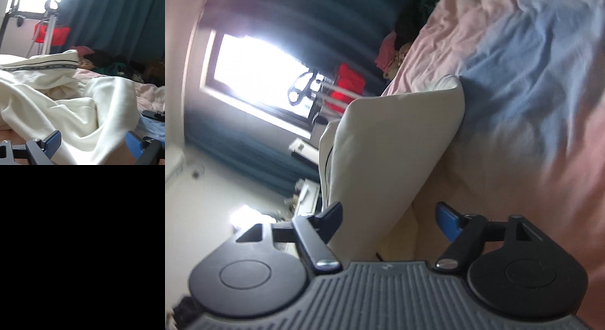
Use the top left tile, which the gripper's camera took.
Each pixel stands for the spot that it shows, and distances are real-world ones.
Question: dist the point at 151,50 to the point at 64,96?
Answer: 1.85 meters

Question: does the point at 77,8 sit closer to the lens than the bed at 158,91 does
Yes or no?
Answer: no

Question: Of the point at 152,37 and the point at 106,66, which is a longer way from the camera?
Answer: the point at 152,37

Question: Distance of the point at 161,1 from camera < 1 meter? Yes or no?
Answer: no

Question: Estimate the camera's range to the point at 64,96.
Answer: 0.41 meters

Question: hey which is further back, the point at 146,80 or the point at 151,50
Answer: the point at 151,50

